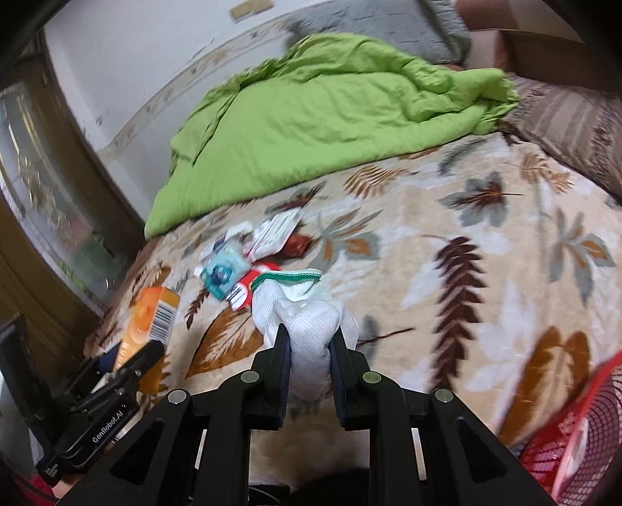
**Point to the white glove. Not visible? Then just say "N/A".**
(307,322)

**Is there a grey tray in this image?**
Nope

**Tell me if the spot at pixel (331,83) is beyond 20 centimetres from the camera.**
Yep

**Please tell me whether the spot at pixel (435,93) or the spot at pixel (128,180) is farther from the camera. Use a full sentence.**
Between the spot at pixel (435,93) and the spot at pixel (128,180), the more distant from the lens is the spot at pixel (128,180).

